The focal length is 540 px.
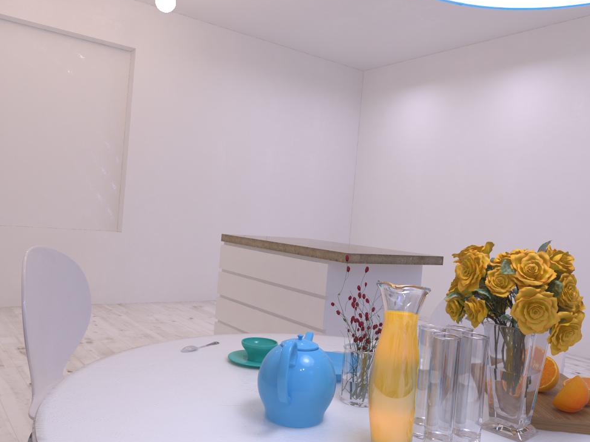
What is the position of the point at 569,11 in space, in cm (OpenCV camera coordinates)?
(235, -180, 461)

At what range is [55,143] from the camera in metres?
4.95

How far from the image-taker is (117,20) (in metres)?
5.08

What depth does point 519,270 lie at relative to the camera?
901 mm

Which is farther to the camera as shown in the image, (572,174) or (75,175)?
(75,175)

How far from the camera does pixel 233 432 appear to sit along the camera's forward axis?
864 mm

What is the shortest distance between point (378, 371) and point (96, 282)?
4.75 m

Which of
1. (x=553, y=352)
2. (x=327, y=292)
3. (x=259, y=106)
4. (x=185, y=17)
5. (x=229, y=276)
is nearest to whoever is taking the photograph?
(x=553, y=352)

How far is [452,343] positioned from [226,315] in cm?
248

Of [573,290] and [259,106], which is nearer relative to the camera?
[573,290]

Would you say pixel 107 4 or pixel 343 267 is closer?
pixel 343 267

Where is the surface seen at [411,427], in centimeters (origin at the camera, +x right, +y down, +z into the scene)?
(18, 32, 83)

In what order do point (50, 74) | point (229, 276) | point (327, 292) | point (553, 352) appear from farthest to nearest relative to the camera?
point (50, 74) → point (229, 276) → point (327, 292) → point (553, 352)

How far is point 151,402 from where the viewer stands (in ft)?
3.17

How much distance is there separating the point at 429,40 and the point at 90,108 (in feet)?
11.4

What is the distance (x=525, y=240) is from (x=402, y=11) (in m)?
2.40

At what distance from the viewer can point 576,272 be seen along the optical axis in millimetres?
4590

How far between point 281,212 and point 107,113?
2.19m

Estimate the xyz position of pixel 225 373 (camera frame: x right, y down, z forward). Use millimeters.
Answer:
(-151, 334, 1173)

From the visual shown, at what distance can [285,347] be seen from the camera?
86 cm

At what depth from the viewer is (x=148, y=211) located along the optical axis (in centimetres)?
536

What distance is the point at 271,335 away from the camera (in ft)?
5.18

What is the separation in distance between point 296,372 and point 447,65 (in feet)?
18.3
